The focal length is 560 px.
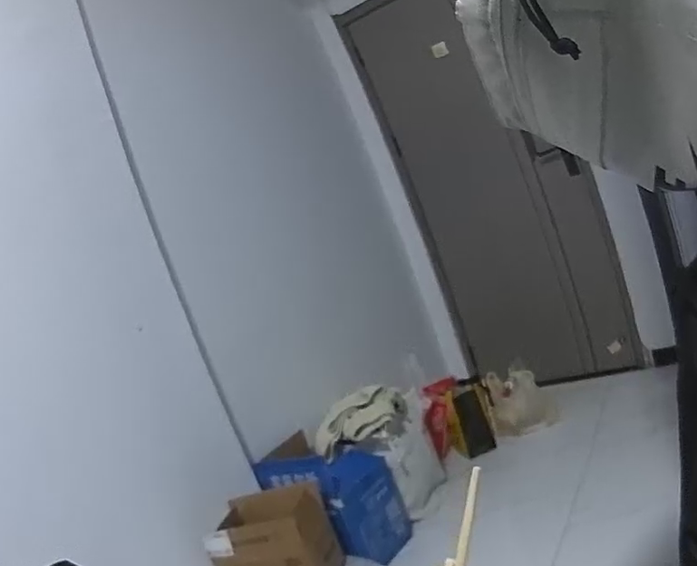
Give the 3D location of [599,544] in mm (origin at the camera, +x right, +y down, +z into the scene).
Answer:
(605, 589, 1117)

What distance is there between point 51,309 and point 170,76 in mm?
927

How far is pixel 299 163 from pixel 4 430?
1.49 metres

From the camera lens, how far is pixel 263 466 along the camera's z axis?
4.707 ft

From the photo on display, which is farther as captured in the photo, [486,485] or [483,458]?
[483,458]

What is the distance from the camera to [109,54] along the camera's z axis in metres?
1.49

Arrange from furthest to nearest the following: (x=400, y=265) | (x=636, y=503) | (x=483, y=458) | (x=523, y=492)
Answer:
(x=400, y=265) > (x=483, y=458) > (x=523, y=492) > (x=636, y=503)

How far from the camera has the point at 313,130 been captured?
229.4cm

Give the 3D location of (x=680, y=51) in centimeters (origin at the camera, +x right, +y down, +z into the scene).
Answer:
(17.2, -13.7, 24.5)

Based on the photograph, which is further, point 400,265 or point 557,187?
point 400,265

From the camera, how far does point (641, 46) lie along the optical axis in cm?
26.1

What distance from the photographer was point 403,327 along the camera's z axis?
7.883ft

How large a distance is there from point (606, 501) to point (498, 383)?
792 millimetres

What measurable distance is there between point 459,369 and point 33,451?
2.04 meters

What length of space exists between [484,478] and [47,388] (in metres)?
1.34

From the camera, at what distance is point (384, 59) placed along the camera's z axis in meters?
2.56

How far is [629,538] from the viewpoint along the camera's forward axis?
43.00 inches

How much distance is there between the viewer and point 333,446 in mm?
1526

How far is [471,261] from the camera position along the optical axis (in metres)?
2.56

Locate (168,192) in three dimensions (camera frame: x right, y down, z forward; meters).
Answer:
(-0.505, -0.276, 1.529)

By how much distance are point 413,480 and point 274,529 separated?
60.1cm

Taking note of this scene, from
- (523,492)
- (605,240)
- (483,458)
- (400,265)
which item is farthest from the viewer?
(400,265)

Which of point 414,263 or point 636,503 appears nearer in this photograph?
point 636,503
